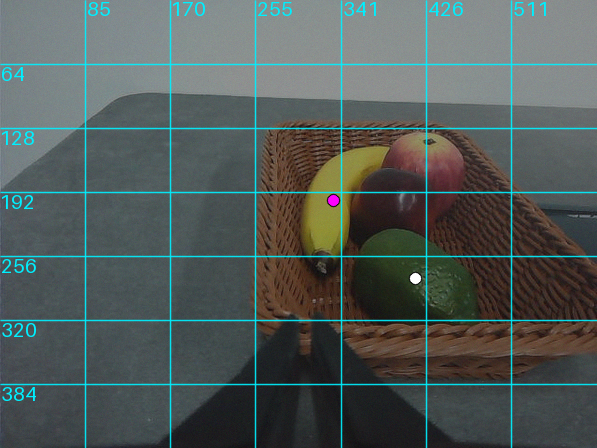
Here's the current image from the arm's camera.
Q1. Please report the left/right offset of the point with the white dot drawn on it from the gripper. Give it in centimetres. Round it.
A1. 6 cm right.

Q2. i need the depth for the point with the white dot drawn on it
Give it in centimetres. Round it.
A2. 24 cm.

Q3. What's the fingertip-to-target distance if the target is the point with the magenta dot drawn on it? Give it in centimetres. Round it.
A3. 20 cm.

